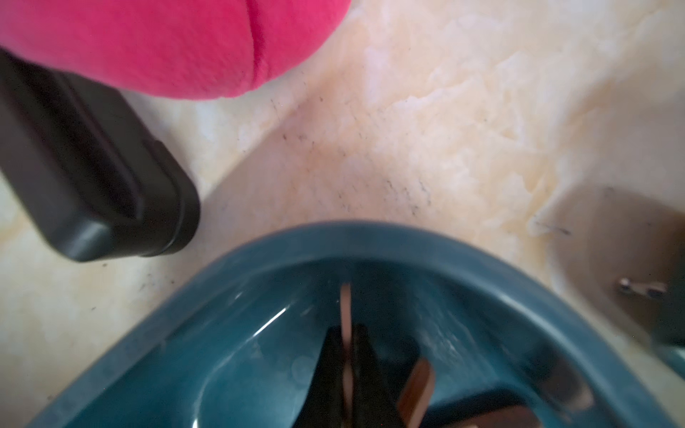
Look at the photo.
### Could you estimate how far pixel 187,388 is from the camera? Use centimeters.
10.5 cm from the camera.

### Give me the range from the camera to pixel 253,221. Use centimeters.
Pixel 253,221 sits about 11.7 cm away.

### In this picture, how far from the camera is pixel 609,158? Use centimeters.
I'd estimate 9.3 cm.

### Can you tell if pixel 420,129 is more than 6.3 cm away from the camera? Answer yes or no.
yes

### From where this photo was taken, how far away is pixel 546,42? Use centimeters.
Roughly 9.9 cm.

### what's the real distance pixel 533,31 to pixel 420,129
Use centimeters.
Straight line: 6.0 cm.

